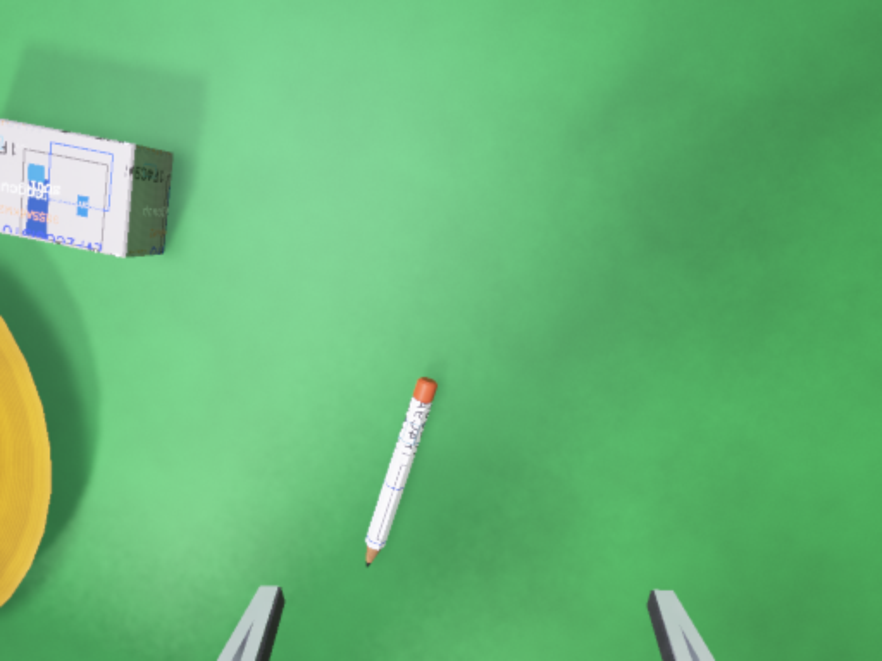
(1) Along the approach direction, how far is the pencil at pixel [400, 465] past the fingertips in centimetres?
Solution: 8.9 cm
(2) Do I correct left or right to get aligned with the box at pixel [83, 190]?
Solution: left
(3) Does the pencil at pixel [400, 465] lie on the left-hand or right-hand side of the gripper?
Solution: left
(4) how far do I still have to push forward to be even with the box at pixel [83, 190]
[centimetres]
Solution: 11.9 cm
